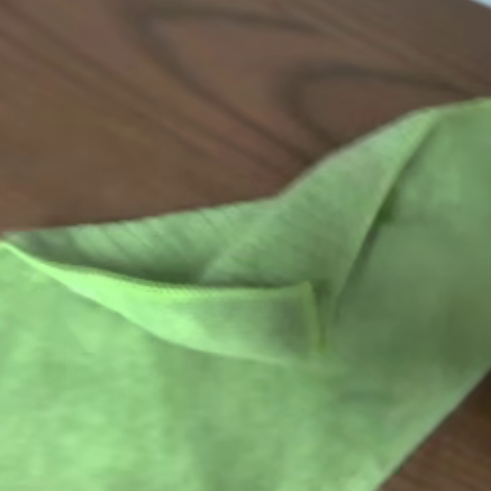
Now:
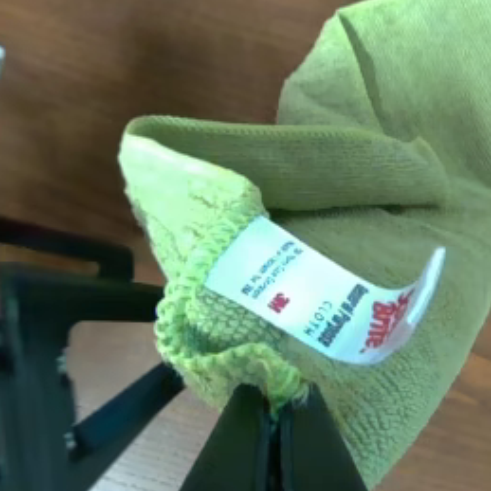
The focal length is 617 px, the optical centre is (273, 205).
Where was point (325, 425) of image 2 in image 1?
on the gripper
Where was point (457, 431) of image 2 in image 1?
out of view
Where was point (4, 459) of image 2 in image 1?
out of view
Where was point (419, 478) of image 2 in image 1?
out of view
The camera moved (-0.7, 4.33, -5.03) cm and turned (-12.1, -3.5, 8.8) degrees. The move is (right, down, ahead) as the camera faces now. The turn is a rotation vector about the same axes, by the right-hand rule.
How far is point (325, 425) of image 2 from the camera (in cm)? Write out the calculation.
Same point in image 1: it moves with the camera, so can't triangulate
Depth ≈ 7.8 cm
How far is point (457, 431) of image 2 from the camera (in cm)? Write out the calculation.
Same point in image 1: out of view, so can't triangulate
Depth ≈ 30.1 cm
